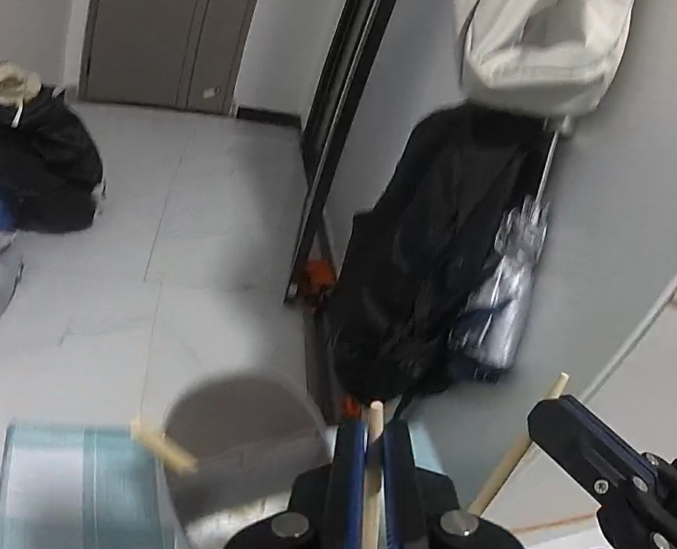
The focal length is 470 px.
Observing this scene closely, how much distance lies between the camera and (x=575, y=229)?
0.474m

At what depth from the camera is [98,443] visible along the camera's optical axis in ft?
1.246

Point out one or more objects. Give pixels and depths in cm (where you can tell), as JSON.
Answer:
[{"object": "grey cup", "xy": [247, 447], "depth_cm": 27.6}, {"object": "pale wooden chopstick", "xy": [371, 529]}, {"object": "light blue mat", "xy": [65, 485], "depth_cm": 33.2}]

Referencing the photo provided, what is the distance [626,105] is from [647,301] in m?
0.209

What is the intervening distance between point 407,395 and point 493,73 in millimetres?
446

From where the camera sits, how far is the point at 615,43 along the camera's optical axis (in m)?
0.368

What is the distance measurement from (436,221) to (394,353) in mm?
179

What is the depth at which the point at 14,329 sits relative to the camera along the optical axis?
92.4 cm

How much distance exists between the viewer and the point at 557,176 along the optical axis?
1.656ft

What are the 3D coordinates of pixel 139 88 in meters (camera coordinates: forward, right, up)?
(2.210, -1.072, 1.015)

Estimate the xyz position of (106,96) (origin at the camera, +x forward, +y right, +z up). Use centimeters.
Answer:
(219.0, -126.2, 98.8)

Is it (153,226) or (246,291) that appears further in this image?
(153,226)

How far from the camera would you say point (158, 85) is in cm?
222.2

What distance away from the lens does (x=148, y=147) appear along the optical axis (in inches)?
73.51

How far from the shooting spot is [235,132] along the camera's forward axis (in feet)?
7.302

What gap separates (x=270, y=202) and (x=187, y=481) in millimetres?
1541

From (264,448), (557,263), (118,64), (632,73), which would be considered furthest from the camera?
(118,64)

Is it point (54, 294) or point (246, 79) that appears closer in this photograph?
point (54, 294)
